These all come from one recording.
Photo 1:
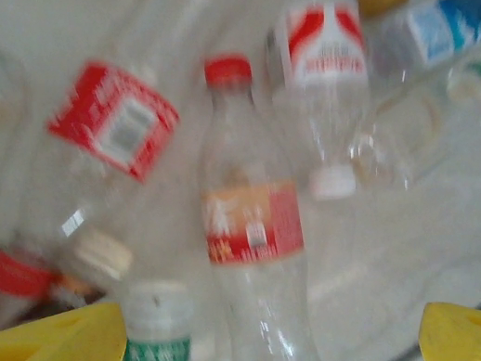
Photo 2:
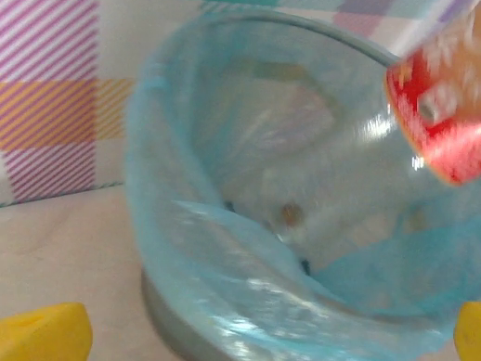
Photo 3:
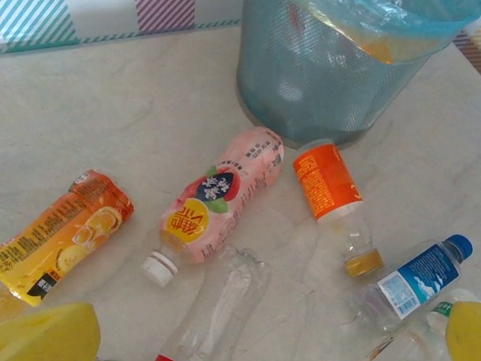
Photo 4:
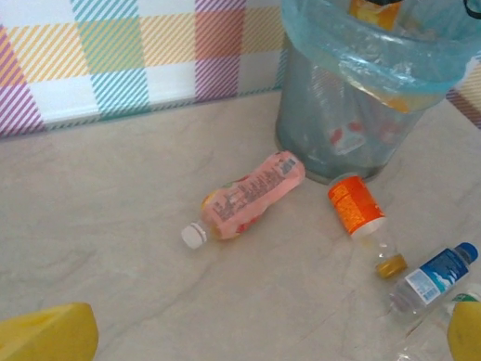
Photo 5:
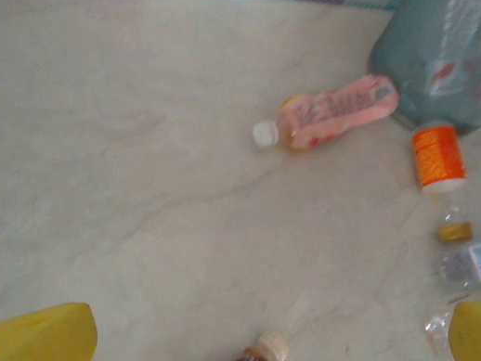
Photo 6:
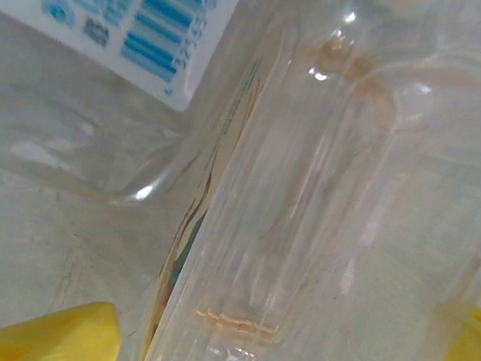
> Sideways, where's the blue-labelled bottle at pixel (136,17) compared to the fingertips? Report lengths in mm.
Left 19 mm.
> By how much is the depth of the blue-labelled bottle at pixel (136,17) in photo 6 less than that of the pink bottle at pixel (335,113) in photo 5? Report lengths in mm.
407 mm.
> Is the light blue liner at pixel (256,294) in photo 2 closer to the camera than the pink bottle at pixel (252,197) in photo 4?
Yes.
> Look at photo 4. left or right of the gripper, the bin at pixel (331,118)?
Right.
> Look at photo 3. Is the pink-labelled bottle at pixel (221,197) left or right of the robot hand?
Left.
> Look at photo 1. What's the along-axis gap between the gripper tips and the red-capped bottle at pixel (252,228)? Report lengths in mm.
107 mm.
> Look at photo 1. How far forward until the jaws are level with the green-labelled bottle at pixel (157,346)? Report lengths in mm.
74 mm.
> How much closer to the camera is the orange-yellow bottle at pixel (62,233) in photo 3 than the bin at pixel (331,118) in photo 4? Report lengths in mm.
175 mm.
